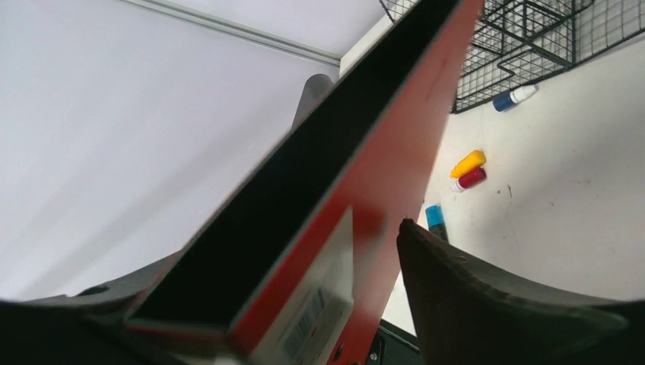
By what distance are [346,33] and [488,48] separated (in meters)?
0.519

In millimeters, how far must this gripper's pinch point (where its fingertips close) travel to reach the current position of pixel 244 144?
833

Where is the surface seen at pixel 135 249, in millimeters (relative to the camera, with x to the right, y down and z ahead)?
(-487, 176, 856)

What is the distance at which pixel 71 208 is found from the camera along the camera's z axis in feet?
2.658

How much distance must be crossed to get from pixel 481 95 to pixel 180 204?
2.505 ft

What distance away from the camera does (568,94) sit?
0.368 m

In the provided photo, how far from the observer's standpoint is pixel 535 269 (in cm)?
37.0

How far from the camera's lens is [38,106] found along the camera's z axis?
30.78 inches

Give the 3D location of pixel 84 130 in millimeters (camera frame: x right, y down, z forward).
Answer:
(-589, -130, 814)

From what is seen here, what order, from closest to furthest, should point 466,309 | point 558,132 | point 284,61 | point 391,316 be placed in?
1. point 466,309
2. point 558,132
3. point 391,316
4. point 284,61

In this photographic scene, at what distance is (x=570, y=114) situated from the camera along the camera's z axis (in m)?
0.363

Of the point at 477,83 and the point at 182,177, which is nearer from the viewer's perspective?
the point at 477,83

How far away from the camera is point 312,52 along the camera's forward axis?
39.89 inches

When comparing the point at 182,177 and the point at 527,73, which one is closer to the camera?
the point at 527,73

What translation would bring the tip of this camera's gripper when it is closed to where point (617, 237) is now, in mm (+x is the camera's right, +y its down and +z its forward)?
(284, 35, 156)

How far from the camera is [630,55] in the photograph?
0.320m

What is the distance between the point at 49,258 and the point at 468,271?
1.017 meters

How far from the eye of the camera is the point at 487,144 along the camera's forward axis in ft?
1.512

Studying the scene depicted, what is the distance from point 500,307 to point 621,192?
34.9 centimetres

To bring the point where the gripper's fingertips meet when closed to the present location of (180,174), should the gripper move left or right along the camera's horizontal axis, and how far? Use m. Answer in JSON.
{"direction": "left", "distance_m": 0.377}

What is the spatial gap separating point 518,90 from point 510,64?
0.054 metres

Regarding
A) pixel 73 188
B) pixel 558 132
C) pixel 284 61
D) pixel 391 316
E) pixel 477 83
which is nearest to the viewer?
pixel 558 132

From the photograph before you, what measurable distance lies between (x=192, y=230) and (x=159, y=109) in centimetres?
33.8

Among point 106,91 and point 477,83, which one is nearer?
point 477,83

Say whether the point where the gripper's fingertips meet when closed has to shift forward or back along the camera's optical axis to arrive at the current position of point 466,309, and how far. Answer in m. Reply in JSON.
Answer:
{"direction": "back", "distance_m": 0.067}

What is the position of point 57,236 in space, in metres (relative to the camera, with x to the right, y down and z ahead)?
(-0.649, 0.135, 0.803)

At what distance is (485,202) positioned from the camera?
44.9 centimetres
